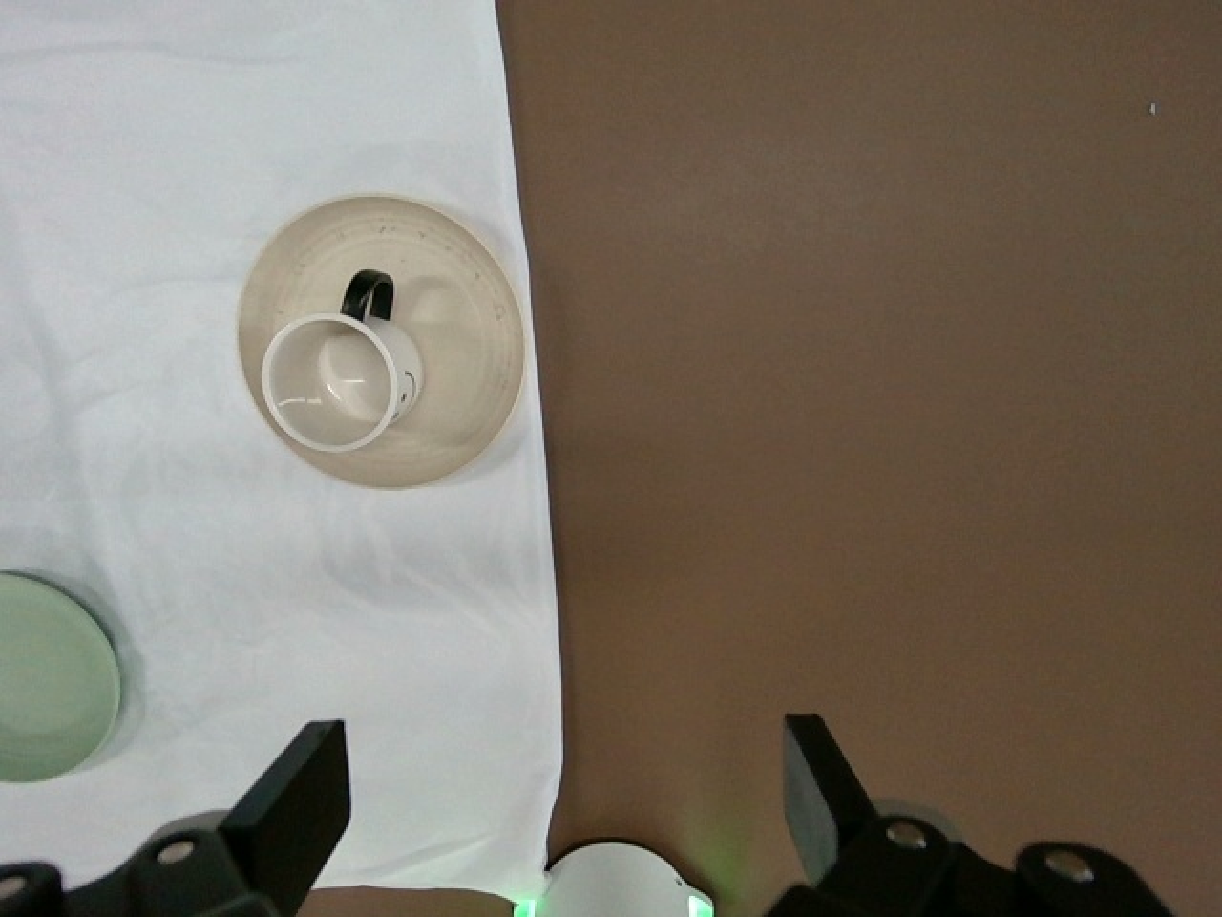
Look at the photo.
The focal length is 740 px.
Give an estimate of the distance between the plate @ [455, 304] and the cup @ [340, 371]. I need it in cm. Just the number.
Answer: 10.2
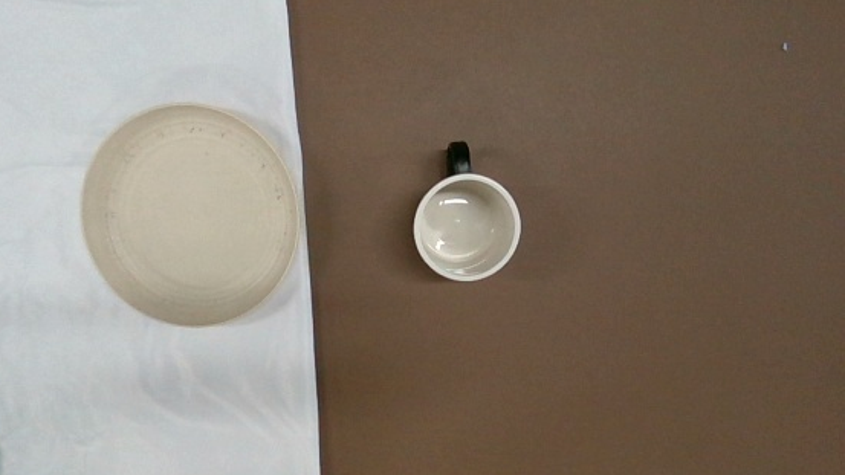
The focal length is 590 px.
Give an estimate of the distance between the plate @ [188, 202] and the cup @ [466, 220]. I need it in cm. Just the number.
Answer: 27.6
